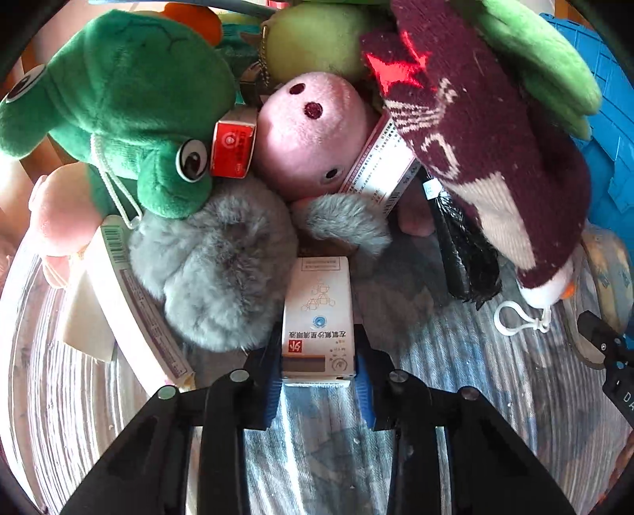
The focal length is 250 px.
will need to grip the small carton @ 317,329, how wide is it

3.1 centimetres

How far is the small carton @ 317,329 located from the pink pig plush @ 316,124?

8.6 centimetres

